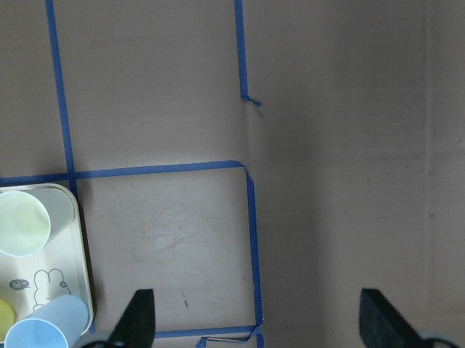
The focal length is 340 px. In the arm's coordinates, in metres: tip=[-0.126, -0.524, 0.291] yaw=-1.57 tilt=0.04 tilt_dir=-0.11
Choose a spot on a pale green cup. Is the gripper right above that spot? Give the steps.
Pale green cup: pixel (25, 221)
Where the gripper would land: (244, 200)
Offset right in the image ≈ -0.301 m
Offset up in the image ≈ -0.022 m
Image right, in the arm's axes = (cos(yaw), sin(yaw)) = (cos(-1.57), sin(-1.57)) = (0.001, -1.000)
Image up, in the arm's axes = (-sin(yaw), cos(yaw)) = (1.000, 0.001)
Move = offset right × image right + offset up × image up = -0.301 × (0.001, -1.000) + (-0.022) × (1.000, 0.001) = (-0.022, 0.301) m
Goal = tip + move = (-0.126, -0.524) + (-0.022, 0.301) = (-0.148, -0.223) m
Distance to move = √((-0.022)² + 0.301²) = 0.302 m
Lined up (within 0.02 m)? 0.302 ≥ 0.02, so no
